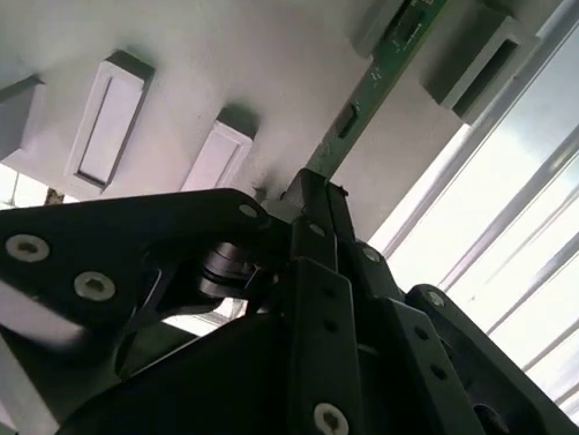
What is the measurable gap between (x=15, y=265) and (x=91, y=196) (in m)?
0.154

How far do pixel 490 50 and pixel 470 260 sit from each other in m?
0.115

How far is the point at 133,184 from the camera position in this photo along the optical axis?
0.685 feet

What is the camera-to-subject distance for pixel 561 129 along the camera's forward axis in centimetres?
19.8

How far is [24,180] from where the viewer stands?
0.717ft

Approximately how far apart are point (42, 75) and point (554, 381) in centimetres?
32.1

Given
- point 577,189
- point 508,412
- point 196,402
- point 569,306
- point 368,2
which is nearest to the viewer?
point 196,402

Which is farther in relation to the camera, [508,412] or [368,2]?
[368,2]

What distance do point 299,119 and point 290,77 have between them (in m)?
0.017

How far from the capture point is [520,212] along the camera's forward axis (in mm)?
219

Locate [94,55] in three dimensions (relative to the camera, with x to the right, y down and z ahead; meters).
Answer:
(-0.078, -0.064, 0.181)

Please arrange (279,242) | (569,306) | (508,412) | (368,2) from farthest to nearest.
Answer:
(569,306) → (368,2) → (279,242) → (508,412)

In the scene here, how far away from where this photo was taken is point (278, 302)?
3.79 inches

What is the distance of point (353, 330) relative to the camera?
0.087 metres

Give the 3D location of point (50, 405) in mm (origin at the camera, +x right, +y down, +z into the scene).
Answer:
(-34, 27, 64)

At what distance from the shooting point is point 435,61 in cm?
17.7

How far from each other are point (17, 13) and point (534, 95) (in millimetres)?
209

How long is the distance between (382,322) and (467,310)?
174 mm

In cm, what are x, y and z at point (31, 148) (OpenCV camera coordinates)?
(-11.5, -3.1, 20.2)

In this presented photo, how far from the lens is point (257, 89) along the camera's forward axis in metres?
0.186

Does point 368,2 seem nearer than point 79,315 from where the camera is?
No

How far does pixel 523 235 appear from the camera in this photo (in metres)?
0.226

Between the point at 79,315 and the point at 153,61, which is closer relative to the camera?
the point at 79,315
